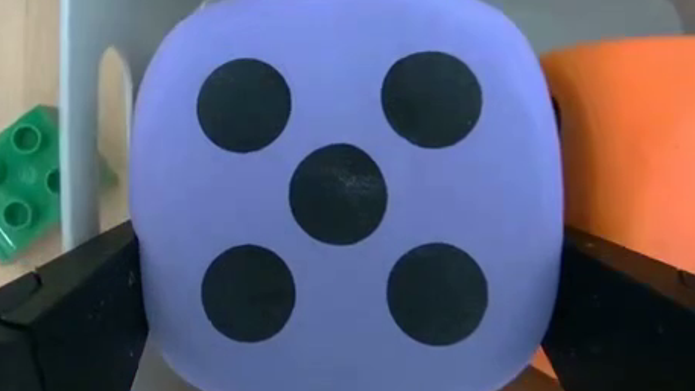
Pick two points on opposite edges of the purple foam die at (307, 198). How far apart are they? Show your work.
Actual span ~ 7.3 cm
Edge pixels: (131, 198), (561, 198)
Apparent span = 561 - 131 = 430 px
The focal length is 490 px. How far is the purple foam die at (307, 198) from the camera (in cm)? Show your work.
Depth = focal length * actual span / apparent span = 490 * 7.3 / 430 = 8.3 cm
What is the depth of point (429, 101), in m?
0.082
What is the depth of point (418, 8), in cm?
8.3
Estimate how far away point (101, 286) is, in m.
0.075
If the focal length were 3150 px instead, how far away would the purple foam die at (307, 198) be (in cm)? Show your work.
Depth = focal length * actual span / apparent span = 3150 * 7.3 / 430 = 53.5 cm
